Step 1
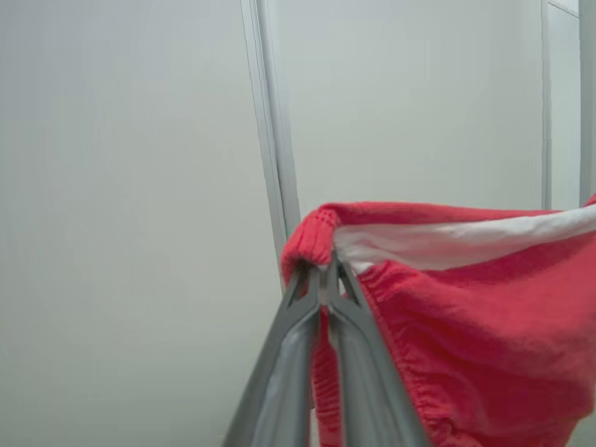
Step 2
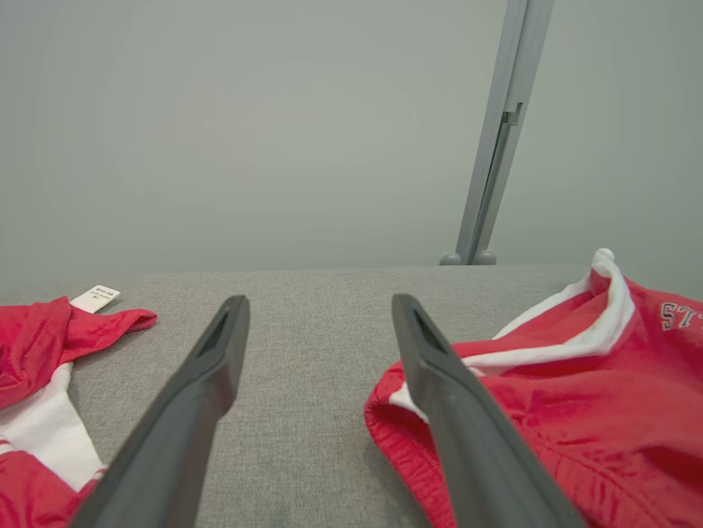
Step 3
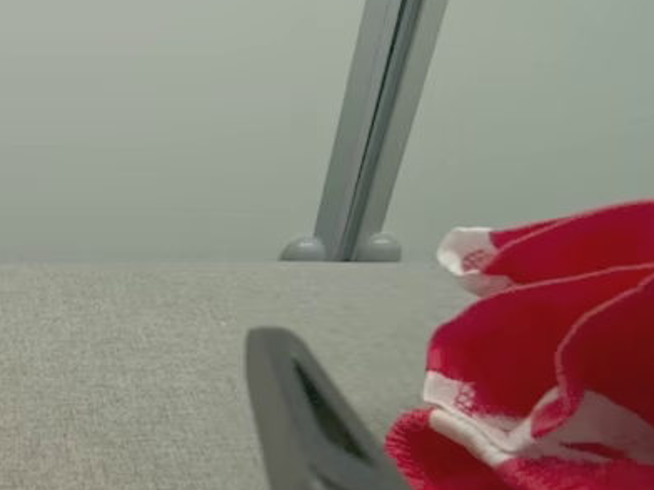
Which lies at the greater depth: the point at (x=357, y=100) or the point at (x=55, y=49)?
The point at (x=357, y=100).
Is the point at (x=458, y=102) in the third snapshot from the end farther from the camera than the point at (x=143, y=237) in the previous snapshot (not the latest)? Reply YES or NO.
YES.
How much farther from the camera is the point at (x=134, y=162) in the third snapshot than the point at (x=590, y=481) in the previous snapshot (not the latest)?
531 millimetres.
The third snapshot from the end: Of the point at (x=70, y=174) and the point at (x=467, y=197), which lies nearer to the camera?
The point at (x=70, y=174).
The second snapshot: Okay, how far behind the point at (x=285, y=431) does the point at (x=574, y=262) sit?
559 millimetres.
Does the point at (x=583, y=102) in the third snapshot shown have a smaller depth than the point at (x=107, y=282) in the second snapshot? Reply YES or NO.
NO.
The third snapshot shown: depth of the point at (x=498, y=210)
802 millimetres.
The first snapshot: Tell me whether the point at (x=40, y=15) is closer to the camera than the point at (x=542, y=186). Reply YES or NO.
YES.
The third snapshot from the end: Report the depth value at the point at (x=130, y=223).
559 millimetres.
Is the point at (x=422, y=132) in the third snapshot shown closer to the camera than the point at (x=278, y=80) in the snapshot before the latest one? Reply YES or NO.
NO.
